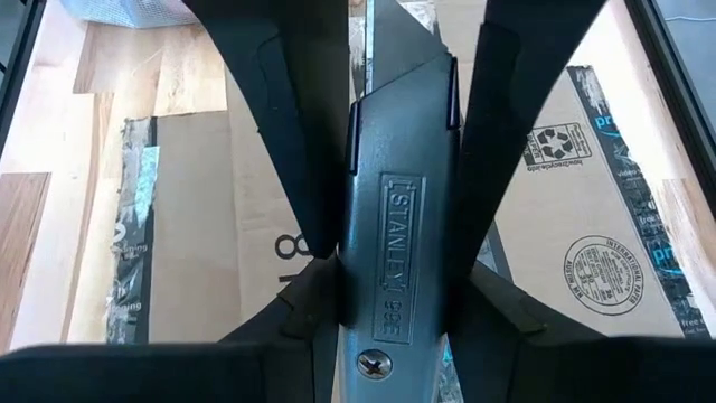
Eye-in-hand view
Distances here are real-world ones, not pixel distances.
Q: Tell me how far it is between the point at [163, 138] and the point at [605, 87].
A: About 0.502 meters.
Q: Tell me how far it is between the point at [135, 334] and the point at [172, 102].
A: About 0.233 meters.
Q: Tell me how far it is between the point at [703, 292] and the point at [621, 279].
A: About 0.206 meters.
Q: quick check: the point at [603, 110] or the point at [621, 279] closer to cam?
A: The point at [621, 279].
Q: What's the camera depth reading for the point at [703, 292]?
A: About 0.348 meters.
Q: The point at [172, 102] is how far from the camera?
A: About 0.386 meters.
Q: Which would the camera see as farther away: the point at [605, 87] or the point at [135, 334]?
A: The point at [605, 87].
